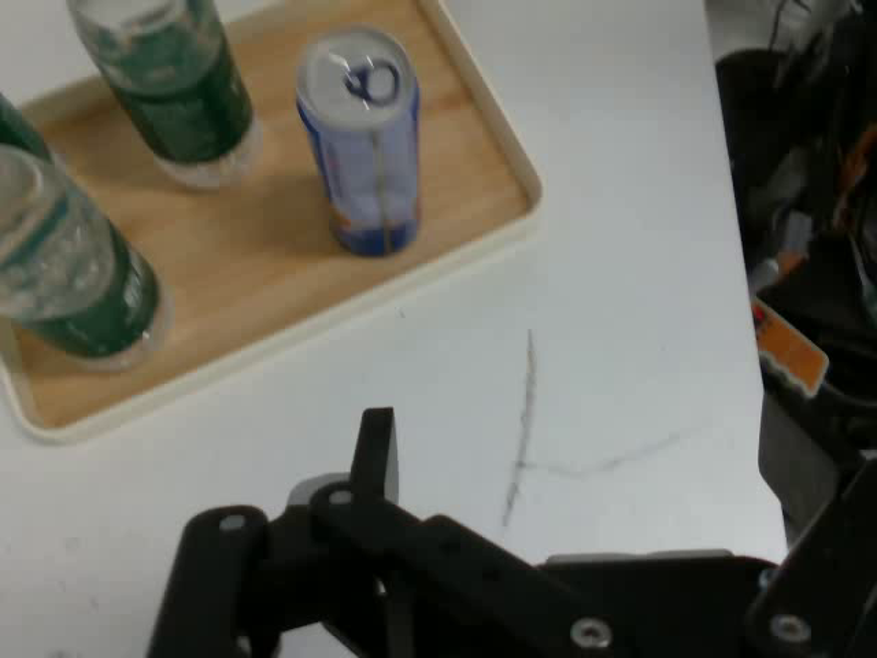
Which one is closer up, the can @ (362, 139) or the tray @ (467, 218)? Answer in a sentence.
Of the can @ (362, 139) and the tray @ (467, 218), the one in front from the camera's view is the can.
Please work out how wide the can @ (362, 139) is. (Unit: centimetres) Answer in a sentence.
To fit around the can @ (362, 139), the fingers should spread 5 centimetres.
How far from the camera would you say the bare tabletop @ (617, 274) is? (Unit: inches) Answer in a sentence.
In this image, the depth of the bare tabletop @ (617, 274) is roughly 19 inches.
